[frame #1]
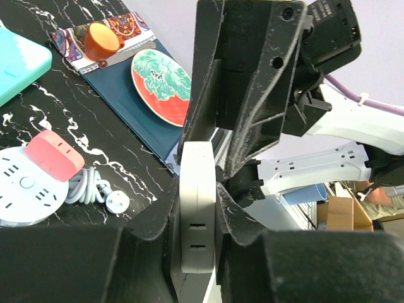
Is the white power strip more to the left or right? Left.
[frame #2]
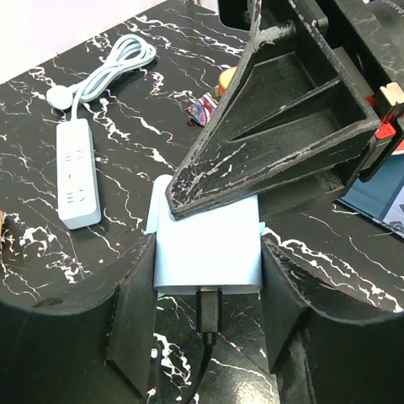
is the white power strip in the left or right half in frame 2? Left.
